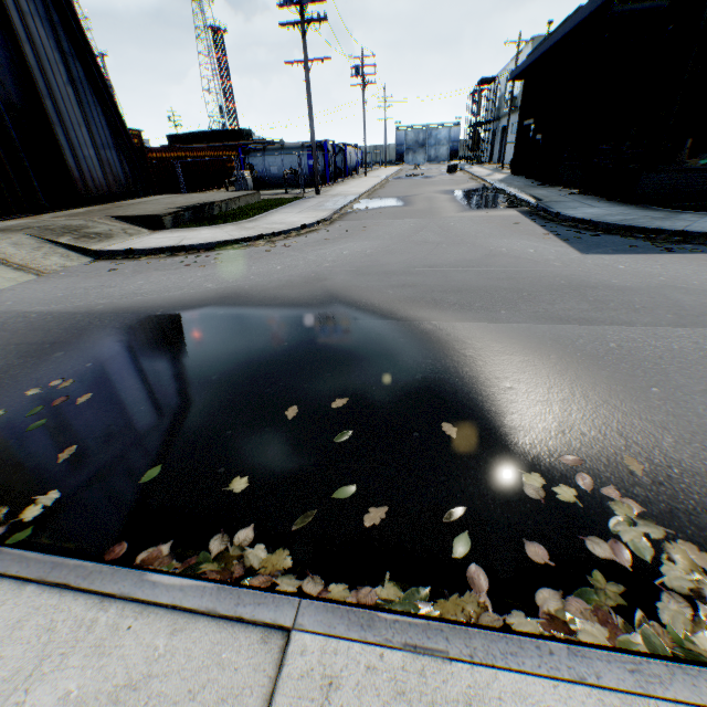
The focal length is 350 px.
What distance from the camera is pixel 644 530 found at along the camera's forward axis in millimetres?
2145

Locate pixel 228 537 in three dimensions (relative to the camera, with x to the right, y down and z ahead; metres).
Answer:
(-0.80, 1.17, 2.25)

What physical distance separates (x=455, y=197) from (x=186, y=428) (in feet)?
59.4

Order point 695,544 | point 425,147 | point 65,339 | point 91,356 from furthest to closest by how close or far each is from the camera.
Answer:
1. point 425,147
2. point 65,339
3. point 91,356
4. point 695,544

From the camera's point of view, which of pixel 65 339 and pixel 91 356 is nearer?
pixel 91 356

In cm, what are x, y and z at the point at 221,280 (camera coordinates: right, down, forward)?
(-271, -151, 726)

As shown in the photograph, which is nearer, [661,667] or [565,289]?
[661,667]

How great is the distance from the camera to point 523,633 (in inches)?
68.2

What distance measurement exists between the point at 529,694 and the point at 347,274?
6500mm

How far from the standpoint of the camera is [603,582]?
190 centimetres

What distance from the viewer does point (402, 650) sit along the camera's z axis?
1.54m

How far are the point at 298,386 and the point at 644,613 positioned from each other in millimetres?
2978

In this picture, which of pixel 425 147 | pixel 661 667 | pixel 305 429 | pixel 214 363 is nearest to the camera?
pixel 661 667

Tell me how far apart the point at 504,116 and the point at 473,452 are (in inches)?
1981

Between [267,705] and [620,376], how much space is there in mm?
3912

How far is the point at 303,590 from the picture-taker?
196 cm

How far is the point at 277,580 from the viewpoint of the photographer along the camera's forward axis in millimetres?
1982

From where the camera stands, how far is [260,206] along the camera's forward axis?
16859mm

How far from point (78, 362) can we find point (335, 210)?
1178 centimetres

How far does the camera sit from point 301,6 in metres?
16.2

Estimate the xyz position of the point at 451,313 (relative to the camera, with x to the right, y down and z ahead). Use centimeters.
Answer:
(143, -59, 517)

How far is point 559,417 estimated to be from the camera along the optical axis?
10.1ft

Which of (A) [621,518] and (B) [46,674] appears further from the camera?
(A) [621,518]
